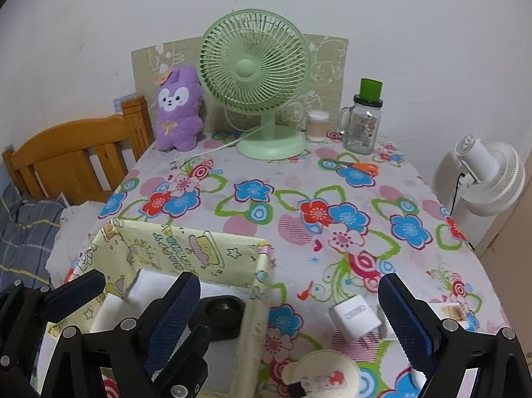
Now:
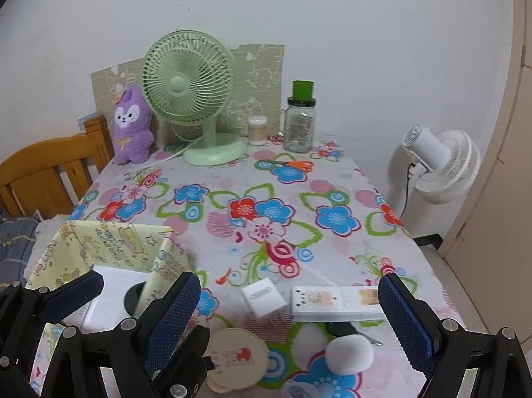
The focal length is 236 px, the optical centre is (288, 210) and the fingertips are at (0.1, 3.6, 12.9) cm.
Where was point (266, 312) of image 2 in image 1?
[363, 332]
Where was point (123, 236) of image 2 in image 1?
[194, 245]
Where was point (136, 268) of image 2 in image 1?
[202, 279]
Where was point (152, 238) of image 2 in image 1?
[236, 251]
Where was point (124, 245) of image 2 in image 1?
[192, 254]
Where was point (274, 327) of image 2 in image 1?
[365, 346]
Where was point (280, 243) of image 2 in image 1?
[361, 254]
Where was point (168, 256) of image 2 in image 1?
[267, 277]
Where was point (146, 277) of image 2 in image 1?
[219, 292]
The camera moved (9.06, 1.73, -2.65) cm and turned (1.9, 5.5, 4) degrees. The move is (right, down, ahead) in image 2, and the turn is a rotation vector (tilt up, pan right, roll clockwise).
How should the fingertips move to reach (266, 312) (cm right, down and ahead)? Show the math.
In image 1: (363, 332)
Lens distortion: too large to triangulate
Estimated depth ≈ 24.4 cm
Right of the camera ≈ -2.4 cm
Down from the camera ≈ 11.3 cm
From the fingertips = (right, down, depth) - fingertips = (-2.4, 11.3, 24.4) - (0.1, 3.6, 12.9) = (-2.5, 7.7, 11.5) cm
Between the fingers? no
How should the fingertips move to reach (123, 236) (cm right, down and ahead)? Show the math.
In image 1: (194, 245)
Lens distortion: too large to triangulate
Estimated depth ≈ 23.7 cm
Right of the camera ≈ -20.3 cm
Down from the camera ≈ 3.2 cm
From the fingertips = (right, down, depth) - fingertips = (-20.3, 3.2, 23.7) - (0.1, 3.6, 12.9) = (-20.4, -0.4, 10.8) cm
Between the fingers? no
